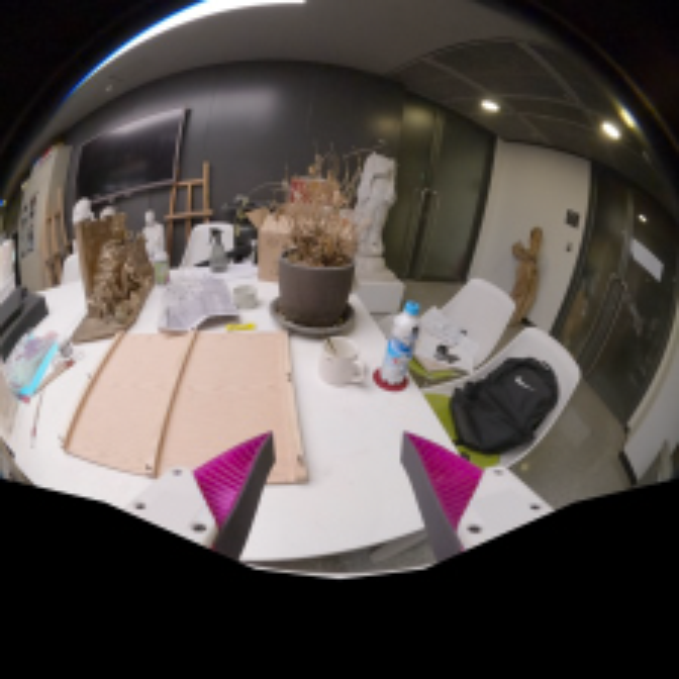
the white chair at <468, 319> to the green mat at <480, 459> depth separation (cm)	59
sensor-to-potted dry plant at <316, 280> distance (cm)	68
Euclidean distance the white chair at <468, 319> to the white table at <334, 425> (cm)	119
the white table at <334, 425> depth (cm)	51
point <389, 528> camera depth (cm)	34
